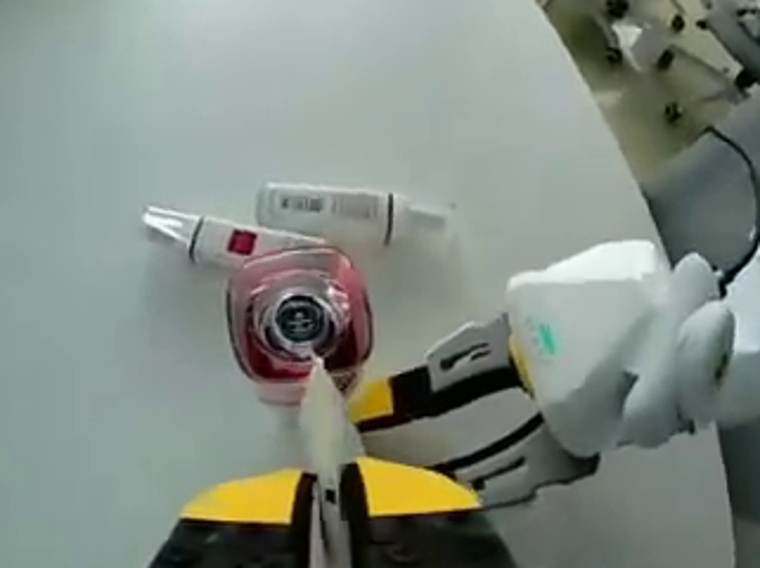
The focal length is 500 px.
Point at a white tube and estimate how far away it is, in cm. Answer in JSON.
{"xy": [358, 218], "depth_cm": 30.3}
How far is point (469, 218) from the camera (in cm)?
33.5
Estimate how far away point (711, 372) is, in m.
0.109
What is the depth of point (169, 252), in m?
0.317
